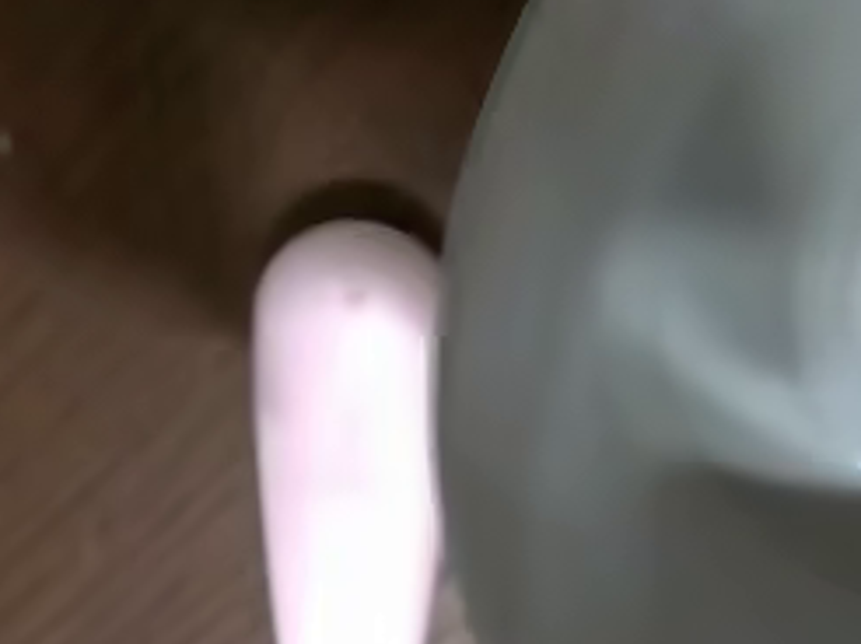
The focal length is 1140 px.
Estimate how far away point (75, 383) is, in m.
0.132
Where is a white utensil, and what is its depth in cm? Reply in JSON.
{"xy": [348, 288], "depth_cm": 12.4}
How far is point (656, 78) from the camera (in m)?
0.114
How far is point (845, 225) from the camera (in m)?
0.123
